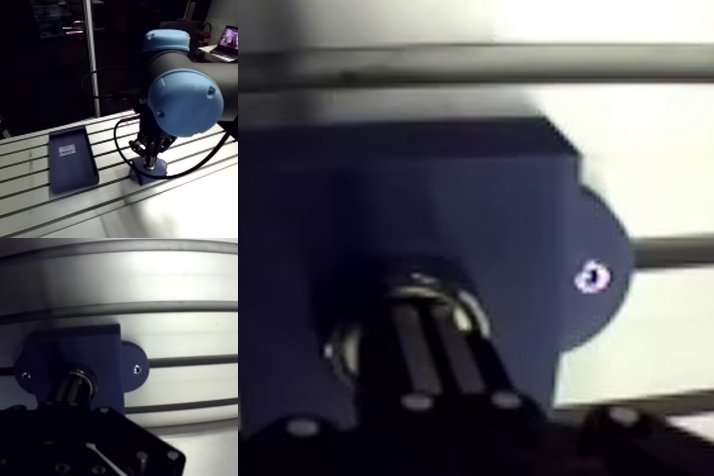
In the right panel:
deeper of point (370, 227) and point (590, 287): point (590, 287)
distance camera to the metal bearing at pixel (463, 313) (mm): 180
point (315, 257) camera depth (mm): 179
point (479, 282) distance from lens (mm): 191
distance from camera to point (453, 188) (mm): 182
